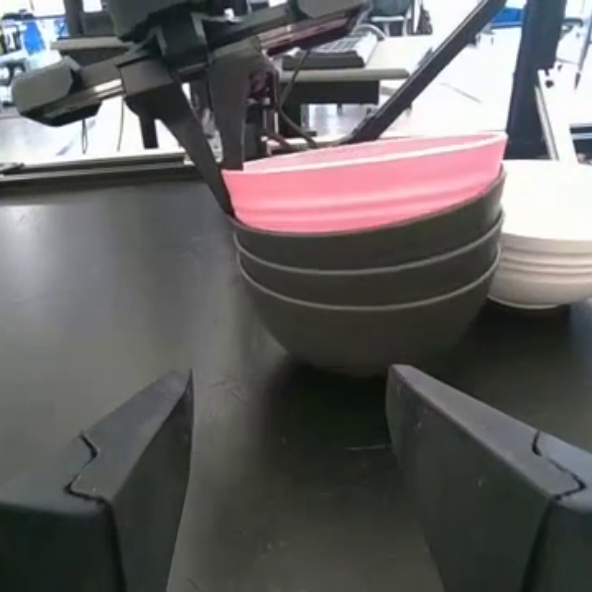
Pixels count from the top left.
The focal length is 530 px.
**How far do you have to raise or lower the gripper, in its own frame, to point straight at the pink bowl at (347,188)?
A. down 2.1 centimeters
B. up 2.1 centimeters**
B

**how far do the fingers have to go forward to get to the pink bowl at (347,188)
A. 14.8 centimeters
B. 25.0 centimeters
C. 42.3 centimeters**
A

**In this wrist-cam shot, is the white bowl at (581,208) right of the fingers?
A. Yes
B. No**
A

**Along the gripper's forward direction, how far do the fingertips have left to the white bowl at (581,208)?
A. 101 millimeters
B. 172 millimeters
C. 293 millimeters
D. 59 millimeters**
C

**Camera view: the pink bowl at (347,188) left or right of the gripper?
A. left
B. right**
B

